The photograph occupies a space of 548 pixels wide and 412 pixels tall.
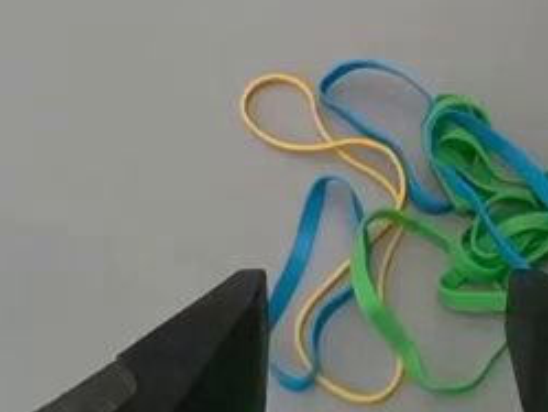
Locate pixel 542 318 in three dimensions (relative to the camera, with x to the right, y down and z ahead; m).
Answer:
(0.035, 0.014, 0.090)

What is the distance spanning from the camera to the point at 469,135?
255 millimetres

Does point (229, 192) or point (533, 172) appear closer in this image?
point (533, 172)

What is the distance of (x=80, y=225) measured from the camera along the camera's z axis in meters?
0.263

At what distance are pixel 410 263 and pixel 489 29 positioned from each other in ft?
0.365

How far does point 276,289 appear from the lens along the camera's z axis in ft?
0.798

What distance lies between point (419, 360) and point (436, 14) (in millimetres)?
149

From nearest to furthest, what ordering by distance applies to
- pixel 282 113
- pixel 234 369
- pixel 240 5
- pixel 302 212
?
pixel 234 369 → pixel 302 212 → pixel 282 113 → pixel 240 5

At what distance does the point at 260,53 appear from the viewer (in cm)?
29.3

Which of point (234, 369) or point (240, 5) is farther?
point (240, 5)

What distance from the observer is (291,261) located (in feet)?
0.812

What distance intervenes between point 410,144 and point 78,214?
0.126m

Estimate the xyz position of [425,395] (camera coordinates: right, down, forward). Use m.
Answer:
(0.048, 0.059, 0.223)

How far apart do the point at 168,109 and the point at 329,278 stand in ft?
0.316

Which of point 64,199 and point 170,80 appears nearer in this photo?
point 64,199

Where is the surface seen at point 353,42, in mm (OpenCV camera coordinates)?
(33, -68, 291)

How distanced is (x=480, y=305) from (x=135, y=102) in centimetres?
15.4

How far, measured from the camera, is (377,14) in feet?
0.975

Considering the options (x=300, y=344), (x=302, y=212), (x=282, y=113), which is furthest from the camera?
(x=282, y=113)

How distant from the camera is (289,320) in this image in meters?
0.238

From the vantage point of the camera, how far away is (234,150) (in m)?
0.272

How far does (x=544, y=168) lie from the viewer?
256mm

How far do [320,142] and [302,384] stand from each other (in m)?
0.092
